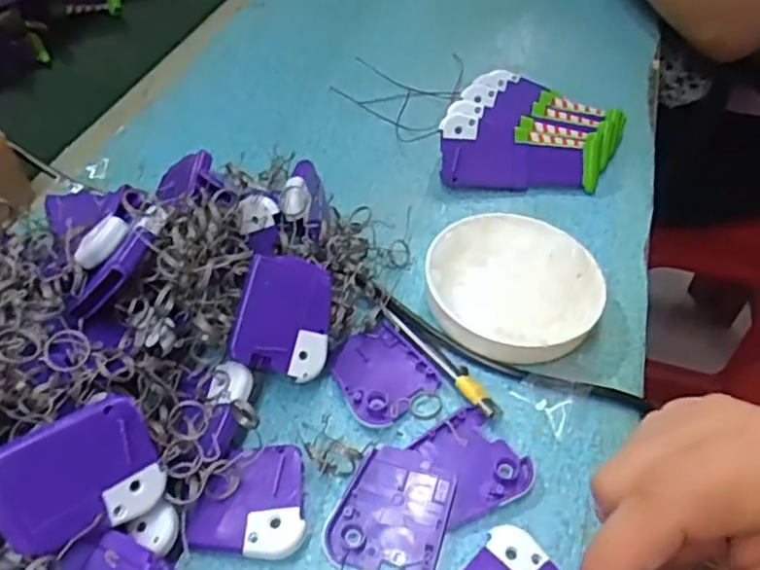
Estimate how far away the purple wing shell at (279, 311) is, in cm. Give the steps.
Opposite edges: (295, 257), (296, 382)
Physical size ≈ 6.8 cm
Size in the image = sqrt((296 - 295)^2 + (382 - 257)^2) = 125 px
Focal length ≈ 620 px
Depth = focal length * physical size / size in the image = 620 * 6.8 / 125 = 33.7 cm
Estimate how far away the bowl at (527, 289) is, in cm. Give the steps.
Opposite edges: (426, 285), (606, 285)
Physical size ≈ 11.3 cm
Size in the image = 606 - 426 = 180 px
Depth = focal length * physical size / size in the image = 620 * 11.3 / 180 = 38.9 cm
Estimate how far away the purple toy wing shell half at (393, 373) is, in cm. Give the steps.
Opposite edges: (351, 336), (407, 411)
Physical size ≈ 5.4 cm
Size in the image = sqrt((407 - 351)^2 + (411 - 336)^2) = 94 px
Depth = focal length * physical size / size in the image = 620 * 5.4 / 94 = 35.6 cm
